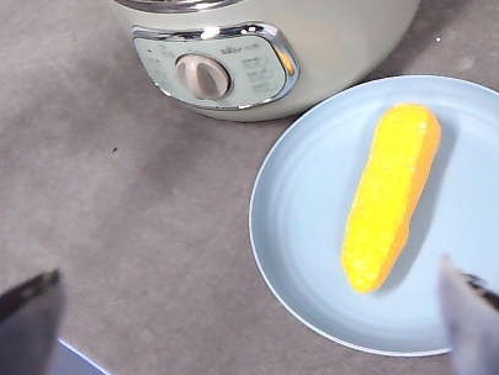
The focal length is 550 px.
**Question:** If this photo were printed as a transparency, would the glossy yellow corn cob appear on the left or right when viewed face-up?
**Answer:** Right.

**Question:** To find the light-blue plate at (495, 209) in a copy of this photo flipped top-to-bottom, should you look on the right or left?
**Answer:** Right.

